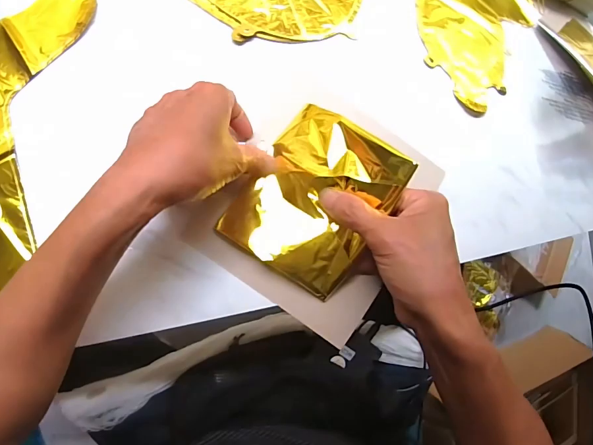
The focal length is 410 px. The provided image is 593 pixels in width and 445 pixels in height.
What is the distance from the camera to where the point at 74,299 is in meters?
0.212

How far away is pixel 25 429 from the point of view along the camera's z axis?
199 mm

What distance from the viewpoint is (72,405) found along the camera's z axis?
1.376ft

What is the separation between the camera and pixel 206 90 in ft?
0.867

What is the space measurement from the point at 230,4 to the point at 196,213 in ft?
0.765

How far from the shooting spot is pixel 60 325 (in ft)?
0.683

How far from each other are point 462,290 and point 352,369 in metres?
0.254

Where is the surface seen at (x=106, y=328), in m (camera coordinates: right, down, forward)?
(-0.155, 0.085, 0.300)

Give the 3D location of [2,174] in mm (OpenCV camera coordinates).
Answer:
(-270, -58, 309)

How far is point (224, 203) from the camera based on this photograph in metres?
0.336

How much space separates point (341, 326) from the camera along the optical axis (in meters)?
0.333

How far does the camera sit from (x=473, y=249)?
1.182 ft

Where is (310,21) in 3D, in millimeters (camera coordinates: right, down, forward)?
(25, -208, 385)

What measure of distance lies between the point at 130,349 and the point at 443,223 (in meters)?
0.435

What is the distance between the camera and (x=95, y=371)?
1.622ft

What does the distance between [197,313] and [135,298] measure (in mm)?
54

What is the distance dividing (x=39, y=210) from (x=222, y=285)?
181 mm
